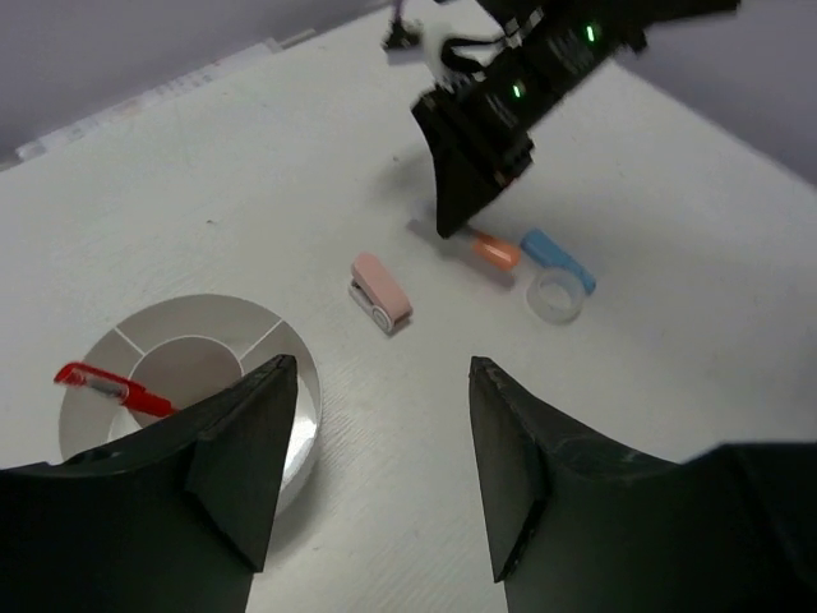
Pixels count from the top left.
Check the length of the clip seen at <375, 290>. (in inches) Approximately 2.5in.
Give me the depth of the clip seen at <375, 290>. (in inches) Approximately 16.4in.
